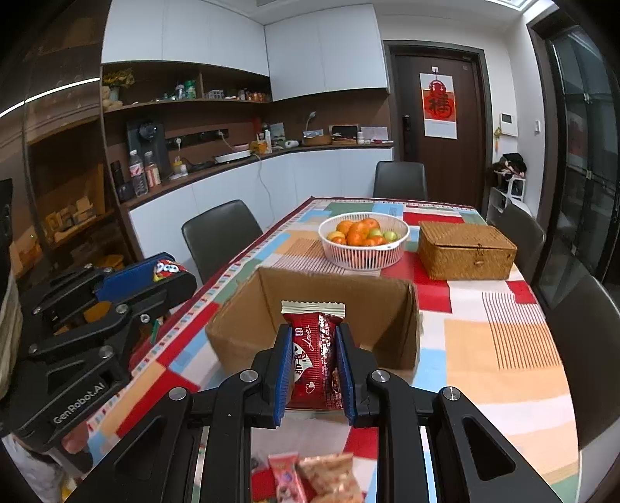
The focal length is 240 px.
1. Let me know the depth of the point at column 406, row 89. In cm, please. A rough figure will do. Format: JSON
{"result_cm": 168}
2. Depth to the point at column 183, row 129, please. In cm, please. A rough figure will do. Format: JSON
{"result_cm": 129}
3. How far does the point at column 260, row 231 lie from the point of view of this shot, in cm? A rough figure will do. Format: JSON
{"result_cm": 112}
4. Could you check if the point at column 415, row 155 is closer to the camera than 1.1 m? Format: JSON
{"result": false}
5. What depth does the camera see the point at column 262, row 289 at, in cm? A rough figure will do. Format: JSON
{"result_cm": 37}
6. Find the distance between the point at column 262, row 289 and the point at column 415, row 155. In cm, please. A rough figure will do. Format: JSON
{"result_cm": 226}
